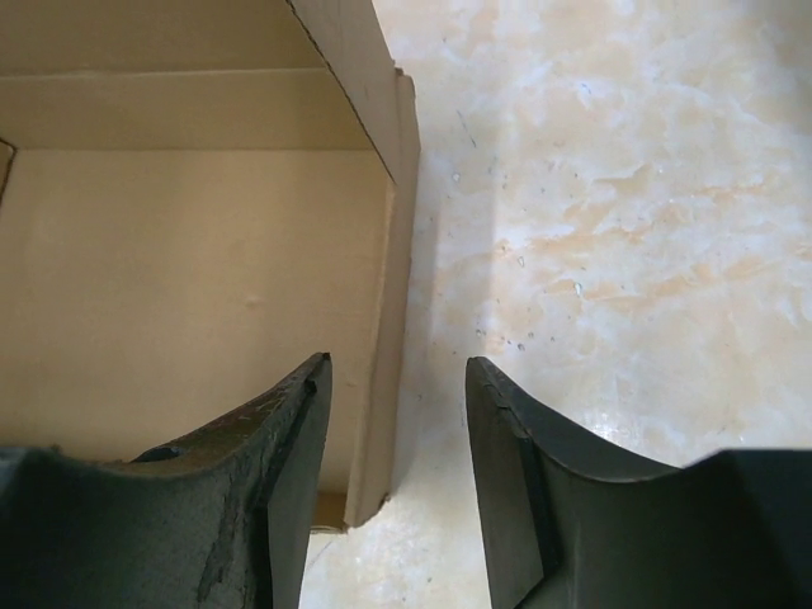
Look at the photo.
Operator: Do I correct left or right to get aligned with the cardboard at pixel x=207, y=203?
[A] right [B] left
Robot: [B] left
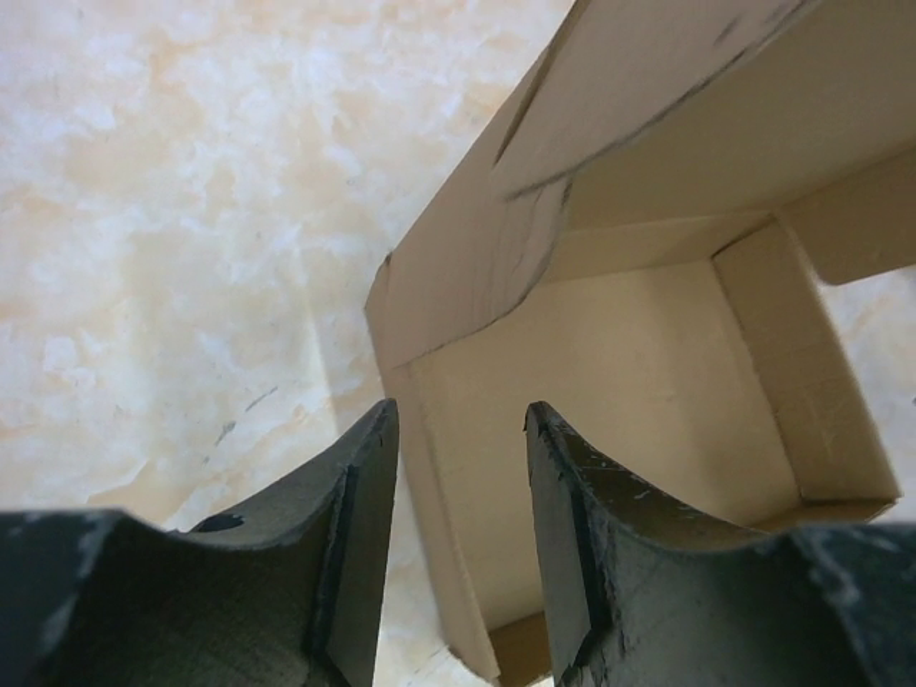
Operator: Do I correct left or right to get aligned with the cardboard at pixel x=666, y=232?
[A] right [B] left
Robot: [A] right
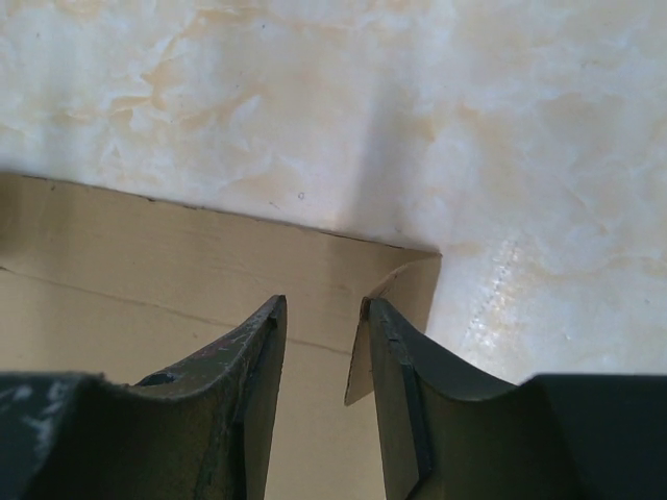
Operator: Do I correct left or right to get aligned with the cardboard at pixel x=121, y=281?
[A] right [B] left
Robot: [B] left
